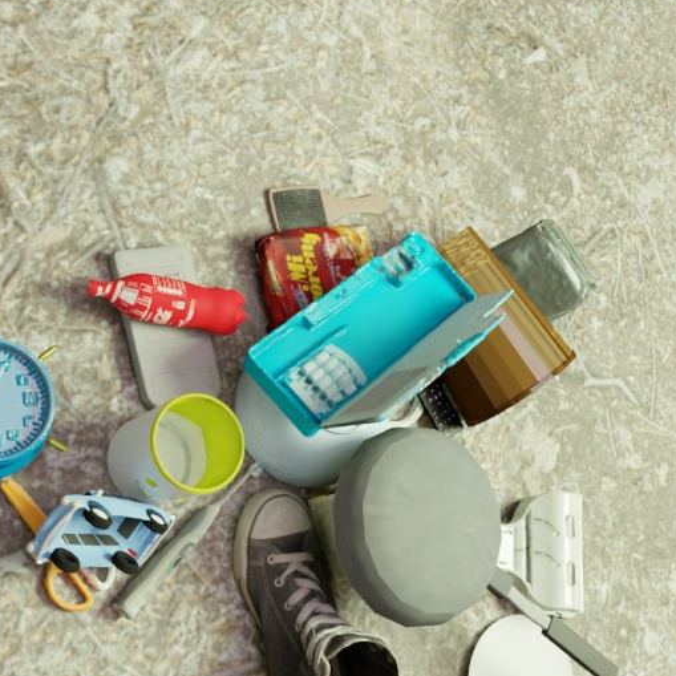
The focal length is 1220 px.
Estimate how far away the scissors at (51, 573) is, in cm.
100.5
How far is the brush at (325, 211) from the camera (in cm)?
122.1
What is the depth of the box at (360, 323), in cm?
108.2
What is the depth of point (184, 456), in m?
0.986
